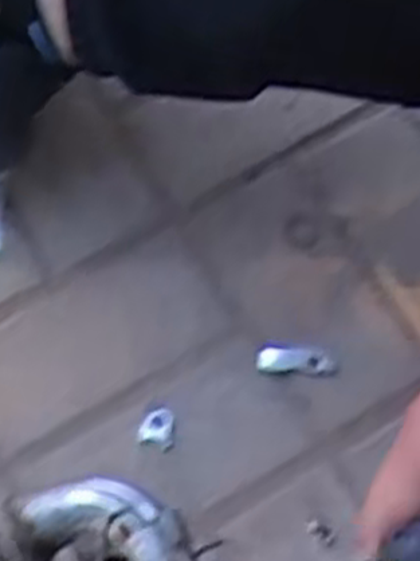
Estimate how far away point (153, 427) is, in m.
0.72
